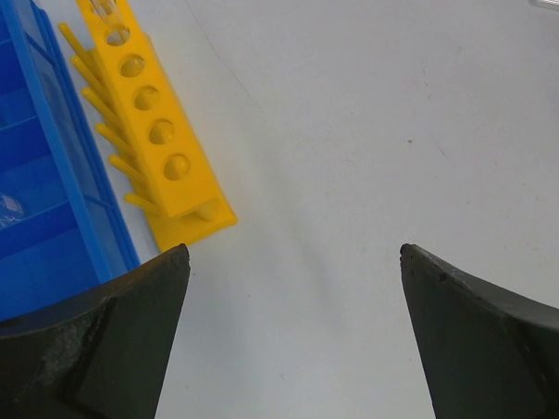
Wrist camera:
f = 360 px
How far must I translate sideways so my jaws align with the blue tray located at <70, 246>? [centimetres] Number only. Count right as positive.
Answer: -21
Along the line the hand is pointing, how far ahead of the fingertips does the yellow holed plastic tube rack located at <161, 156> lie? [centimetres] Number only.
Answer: 12
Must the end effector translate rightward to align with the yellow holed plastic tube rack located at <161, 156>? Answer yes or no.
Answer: no
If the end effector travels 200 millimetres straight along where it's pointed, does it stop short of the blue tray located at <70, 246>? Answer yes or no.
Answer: no
